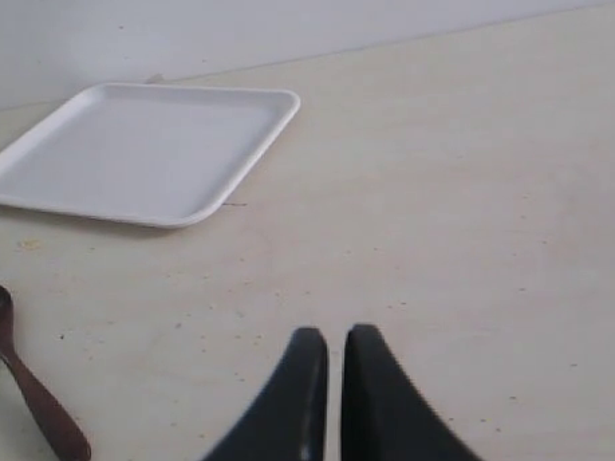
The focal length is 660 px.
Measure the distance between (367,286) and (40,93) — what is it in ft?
1.577

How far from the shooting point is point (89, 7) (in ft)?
2.133

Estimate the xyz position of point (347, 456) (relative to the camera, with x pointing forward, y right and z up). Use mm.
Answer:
(106, 6, -35)

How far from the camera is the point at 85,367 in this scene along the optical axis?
40.3 centimetres

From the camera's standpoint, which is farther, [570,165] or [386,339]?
[570,165]

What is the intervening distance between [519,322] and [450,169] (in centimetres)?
15.3

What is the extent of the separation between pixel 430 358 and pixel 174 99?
41.0 cm

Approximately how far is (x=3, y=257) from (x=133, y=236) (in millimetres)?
100

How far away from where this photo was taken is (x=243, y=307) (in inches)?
16.27

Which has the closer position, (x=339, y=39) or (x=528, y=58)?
(x=528, y=58)

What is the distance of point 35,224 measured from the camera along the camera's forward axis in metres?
0.536

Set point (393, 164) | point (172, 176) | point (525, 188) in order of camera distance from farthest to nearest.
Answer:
point (172, 176), point (393, 164), point (525, 188)

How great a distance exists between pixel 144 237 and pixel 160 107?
20.3 centimetres

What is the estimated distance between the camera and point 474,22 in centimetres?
64.9

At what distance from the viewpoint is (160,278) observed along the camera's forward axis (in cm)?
45.3

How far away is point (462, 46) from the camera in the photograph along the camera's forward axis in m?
0.628

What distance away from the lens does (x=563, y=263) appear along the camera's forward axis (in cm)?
38.5

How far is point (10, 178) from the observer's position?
0.599 m

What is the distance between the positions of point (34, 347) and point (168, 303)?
8.4 centimetres

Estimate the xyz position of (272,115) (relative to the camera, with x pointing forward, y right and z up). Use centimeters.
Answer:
(59.1, -3.1, 10.3)

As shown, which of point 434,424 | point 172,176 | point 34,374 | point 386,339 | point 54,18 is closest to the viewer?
point 434,424

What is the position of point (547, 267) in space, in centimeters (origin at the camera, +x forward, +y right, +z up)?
(38.6, 14.1, -2.2)

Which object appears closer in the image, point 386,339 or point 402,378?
point 402,378
